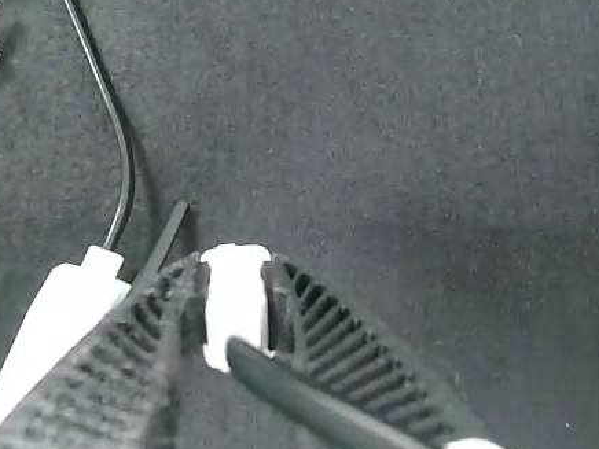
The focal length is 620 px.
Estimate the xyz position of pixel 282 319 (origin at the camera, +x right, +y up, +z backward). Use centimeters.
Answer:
(-0.3, -1.7, -11.5)

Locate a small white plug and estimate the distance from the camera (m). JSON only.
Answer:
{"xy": [234, 301], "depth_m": 0.122}

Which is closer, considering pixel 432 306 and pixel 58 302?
pixel 58 302

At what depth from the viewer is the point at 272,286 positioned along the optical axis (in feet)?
0.400

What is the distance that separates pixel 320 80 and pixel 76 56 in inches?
3.36

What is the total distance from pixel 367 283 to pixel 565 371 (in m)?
0.065

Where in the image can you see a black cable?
(374, 423)

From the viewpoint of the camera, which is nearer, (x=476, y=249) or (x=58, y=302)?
(x=58, y=302)

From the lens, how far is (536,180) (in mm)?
206

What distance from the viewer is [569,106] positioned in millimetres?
210

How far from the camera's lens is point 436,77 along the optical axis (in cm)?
21.2

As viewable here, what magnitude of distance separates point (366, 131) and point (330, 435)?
0.452 feet

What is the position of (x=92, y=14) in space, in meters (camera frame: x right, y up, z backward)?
(-0.073, 0.074, -0.216)

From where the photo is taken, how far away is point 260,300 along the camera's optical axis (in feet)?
0.403

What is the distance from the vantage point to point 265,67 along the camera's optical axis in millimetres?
212

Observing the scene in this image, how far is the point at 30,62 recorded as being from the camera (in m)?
0.213

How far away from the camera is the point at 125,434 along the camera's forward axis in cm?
8.5

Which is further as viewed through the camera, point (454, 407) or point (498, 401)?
point (498, 401)

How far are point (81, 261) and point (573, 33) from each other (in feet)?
0.596
